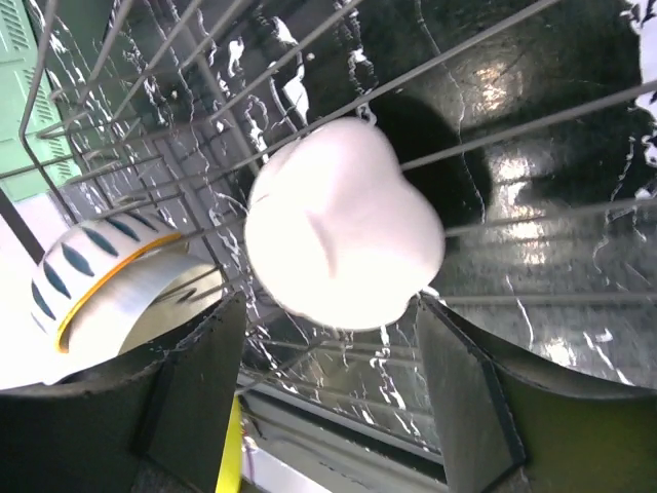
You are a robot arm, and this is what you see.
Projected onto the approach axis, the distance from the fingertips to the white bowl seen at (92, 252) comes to 7.1 centimeters.
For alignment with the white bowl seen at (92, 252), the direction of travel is left.
